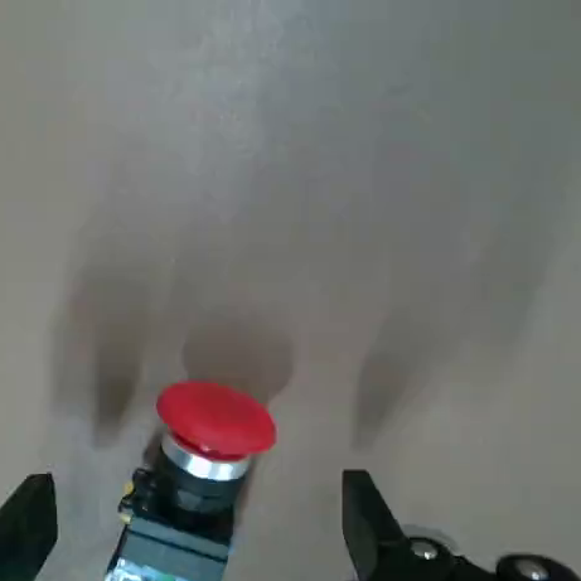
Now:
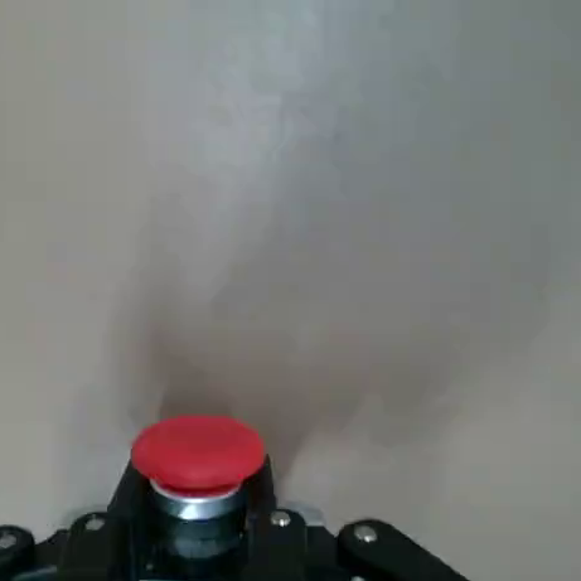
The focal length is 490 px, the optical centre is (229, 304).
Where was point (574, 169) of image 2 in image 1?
[485, 115]
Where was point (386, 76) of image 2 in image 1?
[300, 21]
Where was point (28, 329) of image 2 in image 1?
out of view
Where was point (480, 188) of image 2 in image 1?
[396, 136]
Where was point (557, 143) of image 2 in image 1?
[469, 88]
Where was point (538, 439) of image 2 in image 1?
[455, 382]
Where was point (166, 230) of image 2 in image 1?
[83, 186]
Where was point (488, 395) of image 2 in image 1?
[408, 341]
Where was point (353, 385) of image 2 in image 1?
[277, 337]
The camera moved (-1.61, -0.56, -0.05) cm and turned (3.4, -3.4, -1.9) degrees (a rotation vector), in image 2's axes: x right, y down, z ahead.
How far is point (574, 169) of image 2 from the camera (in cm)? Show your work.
Same point in image 1: (485, 115)
Lens distortion: small
Without the rotation = (485, 115) rotated by (-3.4, 3.4, 1.9) degrees = (523, 151)
Parallax in x = 523 - 574 = -51 px
Pixels from centre = 523 - 229 = 294 px
Depth = (focal length * move right - pixels from centre * move ahead) / parallax = (490 * (-1.61) - 294 * (-0.05)) / (-51) = (-788.9 - (-14.7)) / (-51) = -774.2 / (-51) = 15.2 cm
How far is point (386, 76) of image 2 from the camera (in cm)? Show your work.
Same point in image 1: (300, 21)
Lens distortion: small
Without the rotation = (300, 21) rotated by (-3.4, 3.4, 1.9) degrees = (336, 59)
Parallax in x = 336 - 386 = -50 px
Pixels from centre = 336 - 229 = 107 px
Depth = (focal length * move right - pixels from centre * move ahead) / parallax = (490 * (-1.61) - 107 * (-0.05)) / (-50) = (-788.9 - (-5.35)) / (-50) = -783.55 / (-50) = 15.7 cm
